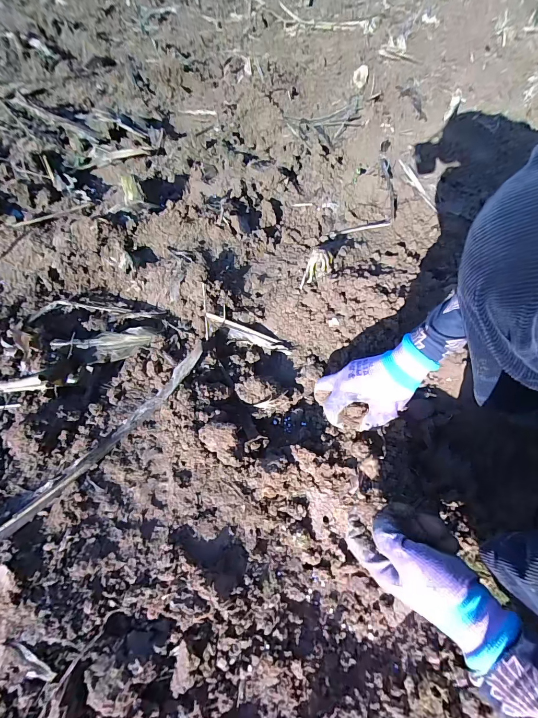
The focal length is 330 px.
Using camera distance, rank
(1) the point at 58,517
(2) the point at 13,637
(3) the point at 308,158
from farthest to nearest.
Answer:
1. (3) the point at 308,158
2. (1) the point at 58,517
3. (2) the point at 13,637

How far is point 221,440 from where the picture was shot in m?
0.411

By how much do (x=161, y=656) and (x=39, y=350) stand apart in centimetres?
42.7

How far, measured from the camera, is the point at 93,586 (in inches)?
13.62

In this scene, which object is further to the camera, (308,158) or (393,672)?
(308,158)

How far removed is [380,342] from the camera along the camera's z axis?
1.667 ft

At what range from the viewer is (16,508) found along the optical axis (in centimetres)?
38.1

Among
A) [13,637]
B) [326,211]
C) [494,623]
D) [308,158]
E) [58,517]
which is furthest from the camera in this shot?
[308,158]

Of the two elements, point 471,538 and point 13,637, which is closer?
point 13,637

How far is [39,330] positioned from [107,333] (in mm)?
107

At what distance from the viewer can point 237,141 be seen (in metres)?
0.947

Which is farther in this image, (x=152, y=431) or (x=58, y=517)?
(x=152, y=431)

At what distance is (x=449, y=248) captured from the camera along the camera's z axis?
70.5cm

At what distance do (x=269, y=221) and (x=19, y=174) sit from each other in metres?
0.594

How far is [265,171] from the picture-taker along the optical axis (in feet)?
2.502

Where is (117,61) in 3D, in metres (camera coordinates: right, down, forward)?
(-0.594, -1.162, 1.292)

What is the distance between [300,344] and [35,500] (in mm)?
402

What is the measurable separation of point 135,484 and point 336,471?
25.3cm

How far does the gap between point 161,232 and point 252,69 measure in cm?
89.4

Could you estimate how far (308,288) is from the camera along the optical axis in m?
0.563

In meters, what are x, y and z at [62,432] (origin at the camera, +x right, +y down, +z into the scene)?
(-0.271, 0.097, 0.433)

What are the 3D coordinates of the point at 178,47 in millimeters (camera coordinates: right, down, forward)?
(-391, -1353, 1433)

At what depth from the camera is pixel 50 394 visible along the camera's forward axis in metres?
0.467
